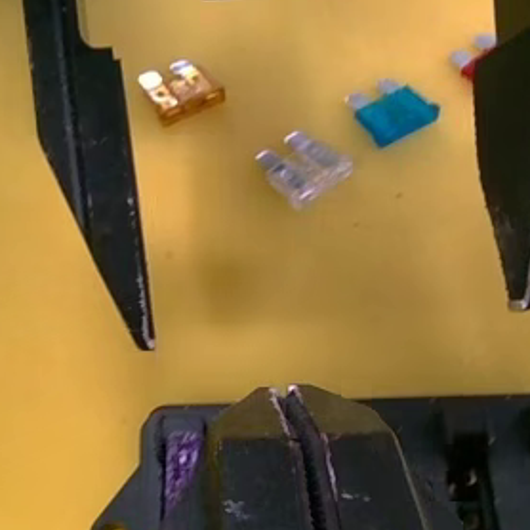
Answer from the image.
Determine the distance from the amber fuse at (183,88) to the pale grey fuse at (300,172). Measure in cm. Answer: about 3.8 centimetres
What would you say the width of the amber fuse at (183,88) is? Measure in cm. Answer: about 1.7 centimetres
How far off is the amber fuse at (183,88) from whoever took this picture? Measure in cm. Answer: about 19.1 centimetres
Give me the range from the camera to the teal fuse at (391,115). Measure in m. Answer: about 0.188 metres
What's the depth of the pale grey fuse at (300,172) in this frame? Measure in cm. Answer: about 18.3 centimetres
